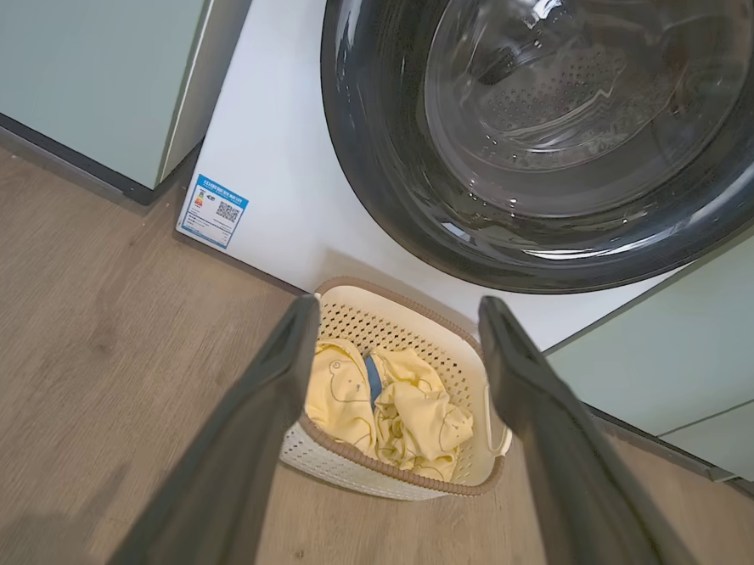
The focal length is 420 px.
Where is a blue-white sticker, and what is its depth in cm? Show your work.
Location: (212, 211)
Edge pixels: (189, 200), (237, 224)
Size in the image = √((237 - 189)² + (224 - 200)²) = 54 px
Physical size ≈ 7.0 cm
Depth = focal length · physical size / size in the image = 420 · 7.0 / 54 = 54.4 cm
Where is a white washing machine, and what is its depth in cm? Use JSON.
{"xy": [514, 122], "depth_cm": 46.3}
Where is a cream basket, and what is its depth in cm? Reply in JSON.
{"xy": [371, 317], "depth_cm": 60.8}
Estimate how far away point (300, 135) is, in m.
0.469
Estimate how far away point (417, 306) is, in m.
0.601
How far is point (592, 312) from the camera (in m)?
0.619
